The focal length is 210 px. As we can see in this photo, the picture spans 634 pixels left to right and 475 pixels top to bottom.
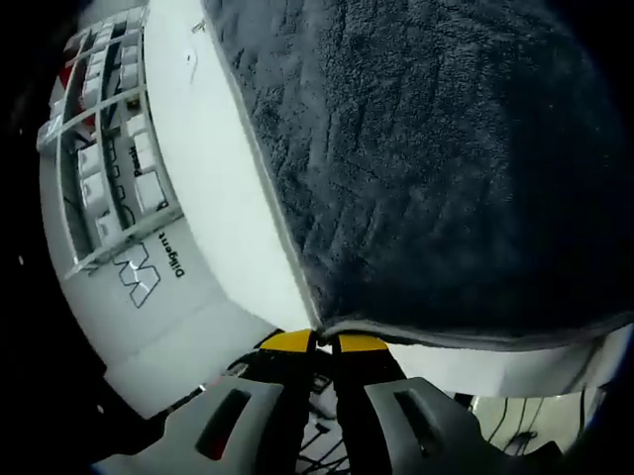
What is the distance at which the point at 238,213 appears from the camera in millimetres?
259

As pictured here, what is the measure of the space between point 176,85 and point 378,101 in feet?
1.317

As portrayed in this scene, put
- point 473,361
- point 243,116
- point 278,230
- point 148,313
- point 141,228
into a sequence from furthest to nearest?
point 148,313, point 141,228, point 278,230, point 243,116, point 473,361

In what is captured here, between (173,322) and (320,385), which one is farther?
(173,322)

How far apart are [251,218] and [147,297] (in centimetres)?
231.5

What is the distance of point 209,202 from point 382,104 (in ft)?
1.122

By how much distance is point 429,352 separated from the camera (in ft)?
0.450

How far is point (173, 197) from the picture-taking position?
4.919ft

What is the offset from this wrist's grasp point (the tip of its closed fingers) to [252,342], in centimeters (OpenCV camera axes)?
(-75.5, 111.1, 190.3)

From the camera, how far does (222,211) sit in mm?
301

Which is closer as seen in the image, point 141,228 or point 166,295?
point 141,228

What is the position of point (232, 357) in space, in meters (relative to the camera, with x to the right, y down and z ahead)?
(-0.952, 1.294, 1.853)

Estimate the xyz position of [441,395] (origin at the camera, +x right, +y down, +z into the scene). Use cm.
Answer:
(4.4, 5.7, 5.1)

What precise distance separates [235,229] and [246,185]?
0.356ft

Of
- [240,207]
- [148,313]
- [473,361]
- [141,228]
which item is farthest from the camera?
[148,313]

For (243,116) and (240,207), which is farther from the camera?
(240,207)

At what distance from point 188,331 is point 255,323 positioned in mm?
754

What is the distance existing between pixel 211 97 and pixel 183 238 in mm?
2271

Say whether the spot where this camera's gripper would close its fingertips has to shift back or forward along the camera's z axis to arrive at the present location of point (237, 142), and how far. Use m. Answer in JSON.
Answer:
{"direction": "forward", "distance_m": 0.057}

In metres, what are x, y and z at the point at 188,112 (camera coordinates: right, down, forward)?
(-0.211, -0.200, 0.242)

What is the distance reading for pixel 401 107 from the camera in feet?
0.243

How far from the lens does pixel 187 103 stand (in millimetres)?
233

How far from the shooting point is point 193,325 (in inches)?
67.93

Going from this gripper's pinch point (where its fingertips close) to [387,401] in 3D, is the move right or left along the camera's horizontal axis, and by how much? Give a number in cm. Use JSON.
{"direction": "right", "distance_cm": 2.4}

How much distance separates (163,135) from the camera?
46.0cm

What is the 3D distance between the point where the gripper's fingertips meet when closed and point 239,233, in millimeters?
210

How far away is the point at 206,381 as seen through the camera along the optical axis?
160.7 cm
